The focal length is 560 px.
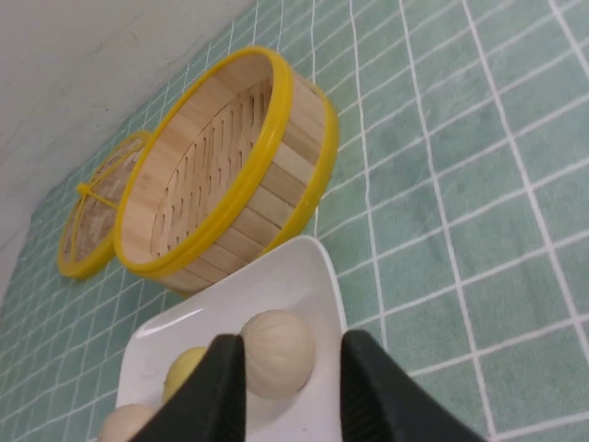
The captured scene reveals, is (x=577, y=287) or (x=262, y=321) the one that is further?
(x=262, y=321)

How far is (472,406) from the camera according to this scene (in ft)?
0.841

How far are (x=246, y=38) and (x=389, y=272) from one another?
0.462m

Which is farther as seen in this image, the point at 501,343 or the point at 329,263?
the point at 329,263

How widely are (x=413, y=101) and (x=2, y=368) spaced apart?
70.0cm

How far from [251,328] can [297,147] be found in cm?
14.4

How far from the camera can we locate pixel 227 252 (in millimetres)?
405

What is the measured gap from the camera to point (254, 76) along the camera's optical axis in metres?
0.528

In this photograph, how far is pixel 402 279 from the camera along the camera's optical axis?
1.058ft

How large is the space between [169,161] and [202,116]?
0.189 ft

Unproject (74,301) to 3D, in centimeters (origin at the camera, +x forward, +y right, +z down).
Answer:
(69.5, -27.9, 10.3)

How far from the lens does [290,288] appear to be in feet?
1.234

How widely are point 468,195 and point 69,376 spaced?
1.577ft

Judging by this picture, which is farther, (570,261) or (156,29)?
(156,29)

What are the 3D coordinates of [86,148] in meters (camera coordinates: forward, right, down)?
(0.973, -0.367, -0.129)

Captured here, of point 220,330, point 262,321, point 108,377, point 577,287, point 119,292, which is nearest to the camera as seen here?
point 577,287

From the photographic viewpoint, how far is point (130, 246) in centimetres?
50.2

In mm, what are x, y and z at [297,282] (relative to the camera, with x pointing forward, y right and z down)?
(371, 2, 41)

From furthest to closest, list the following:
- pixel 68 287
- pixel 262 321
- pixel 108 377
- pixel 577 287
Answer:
pixel 68 287
pixel 108 377
pixel 262 321
pixel 577 287

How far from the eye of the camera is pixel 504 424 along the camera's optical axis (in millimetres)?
242

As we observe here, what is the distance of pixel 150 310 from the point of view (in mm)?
533

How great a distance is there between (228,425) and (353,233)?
286 millimetres

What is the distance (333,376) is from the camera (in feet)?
1.033
